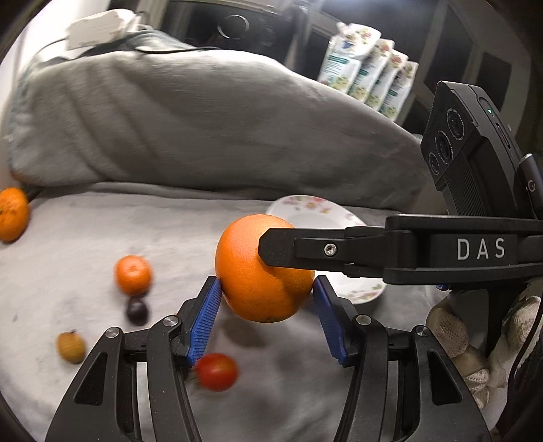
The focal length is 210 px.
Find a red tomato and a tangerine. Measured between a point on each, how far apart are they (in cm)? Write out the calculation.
Red tomato: pixel (216, 370), depth ≈ 11.9 cm
Tangerine: pixel (261, 292), depth ≈ 10.5 cm
Difference in the image plane ≈ 7.6 cm
Depth difference = 11.9 − 10.5 = 1.4 cm
Straight-line distance = √(difference in the image plane² + depth difference²) = √(7.6² + 1.4²) = 7.7 cm
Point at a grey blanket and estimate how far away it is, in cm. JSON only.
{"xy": [229, 121], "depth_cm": 22.0}
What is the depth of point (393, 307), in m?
0.23
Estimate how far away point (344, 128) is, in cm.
27.1
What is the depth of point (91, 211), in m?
0.20
